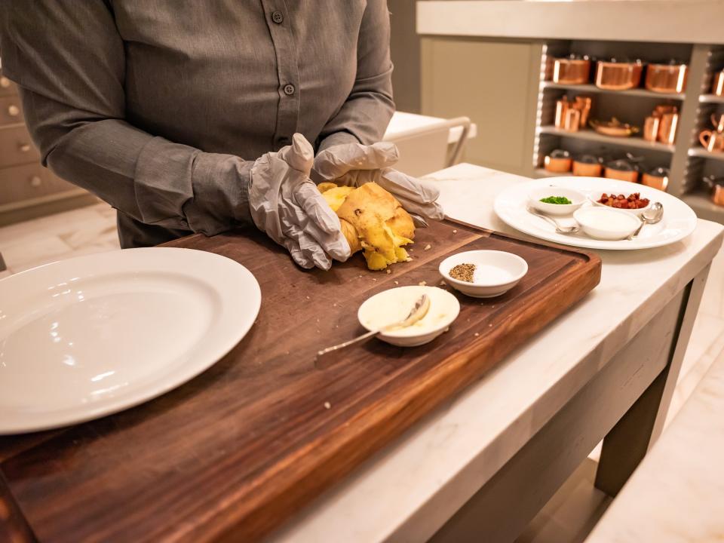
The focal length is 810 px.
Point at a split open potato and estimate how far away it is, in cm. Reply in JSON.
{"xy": [371, 222], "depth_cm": 93.8}
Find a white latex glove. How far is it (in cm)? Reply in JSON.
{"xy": [296, 207], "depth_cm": 97.1}
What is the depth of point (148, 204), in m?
1.004
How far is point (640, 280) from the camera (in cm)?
95.9
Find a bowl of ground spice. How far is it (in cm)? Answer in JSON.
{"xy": [483, 272], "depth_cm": 89.3}
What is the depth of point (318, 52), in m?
1.104
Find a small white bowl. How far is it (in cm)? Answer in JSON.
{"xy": [400, 310], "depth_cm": 81.4}
